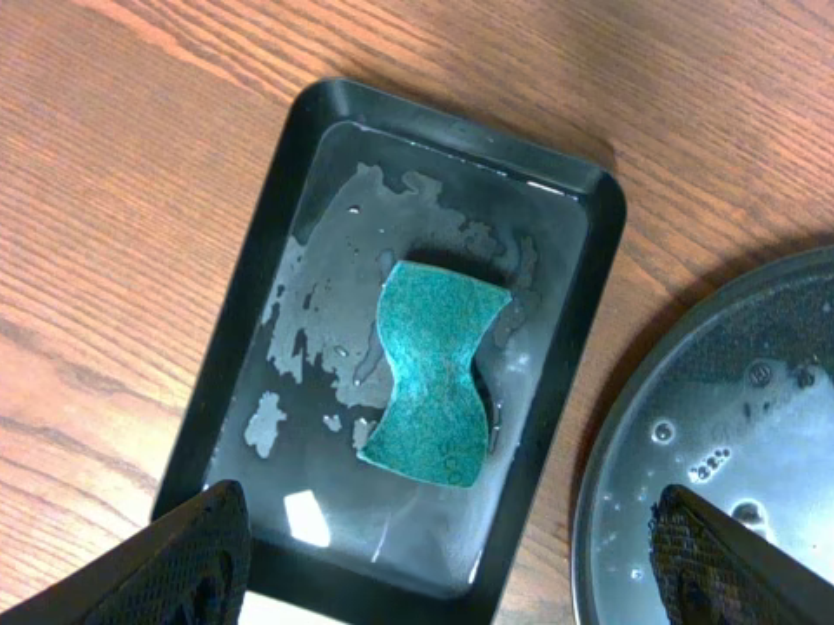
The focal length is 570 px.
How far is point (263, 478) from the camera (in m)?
0.328
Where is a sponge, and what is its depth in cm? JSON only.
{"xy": [440, 306], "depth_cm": 30.4}
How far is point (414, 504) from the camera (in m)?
0.330
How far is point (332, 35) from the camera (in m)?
0.338
